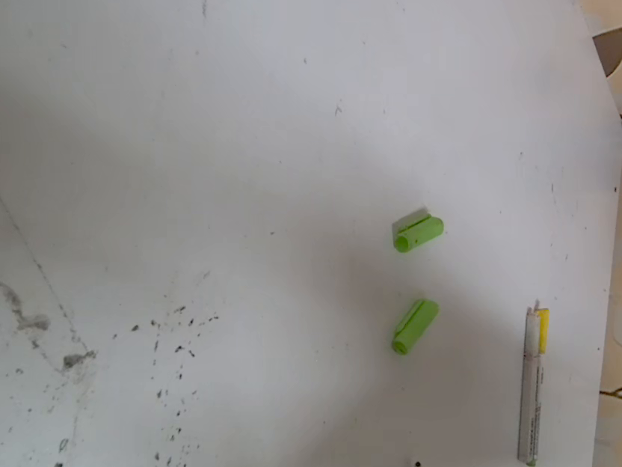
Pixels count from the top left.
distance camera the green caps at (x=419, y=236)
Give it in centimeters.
28.9
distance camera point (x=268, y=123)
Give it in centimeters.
21.4
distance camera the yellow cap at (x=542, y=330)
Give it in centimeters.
45.6
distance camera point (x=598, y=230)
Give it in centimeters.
64.8
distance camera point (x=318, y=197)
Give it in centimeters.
23.8
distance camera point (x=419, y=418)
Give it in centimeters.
30.6
